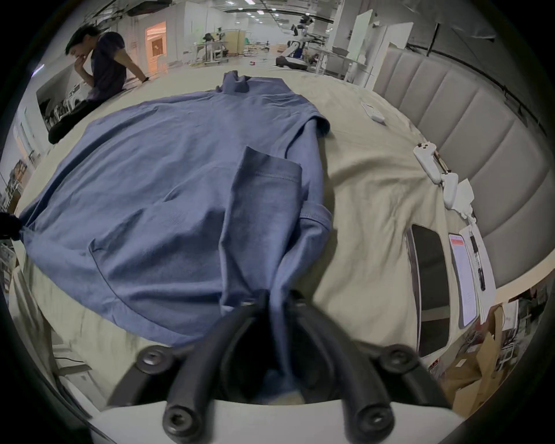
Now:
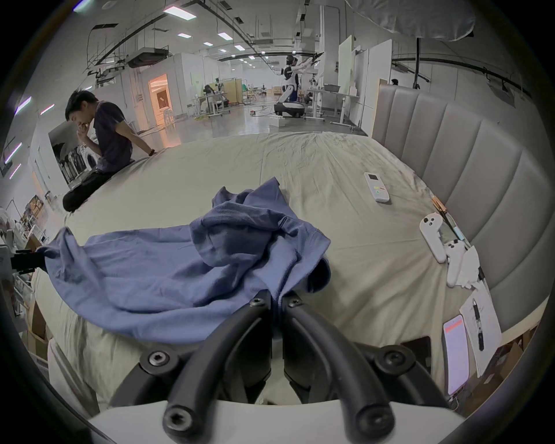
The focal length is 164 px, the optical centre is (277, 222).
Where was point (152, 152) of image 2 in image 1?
[145, 79]
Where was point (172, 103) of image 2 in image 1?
[167, 50]
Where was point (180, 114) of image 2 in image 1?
[174, 61]
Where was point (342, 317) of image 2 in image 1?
[342, 176]
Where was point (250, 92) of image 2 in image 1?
[252, 45]
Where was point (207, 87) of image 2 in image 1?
[208, 35]
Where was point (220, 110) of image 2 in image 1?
[217, 58]
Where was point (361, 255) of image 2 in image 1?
[357, 141]
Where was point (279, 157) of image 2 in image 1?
[279, 77]
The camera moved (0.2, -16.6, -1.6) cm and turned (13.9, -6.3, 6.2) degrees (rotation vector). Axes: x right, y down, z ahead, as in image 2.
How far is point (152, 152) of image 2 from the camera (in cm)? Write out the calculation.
Same point in image 1: (145, 79)
Lens distortion: too large to triangulate
Depth ~ 79.8 cm
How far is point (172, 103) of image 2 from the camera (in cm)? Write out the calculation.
Same point in image 1: (167, 50)
Lens distortion: too large to triangulate
Depth ~ 412.5 cm
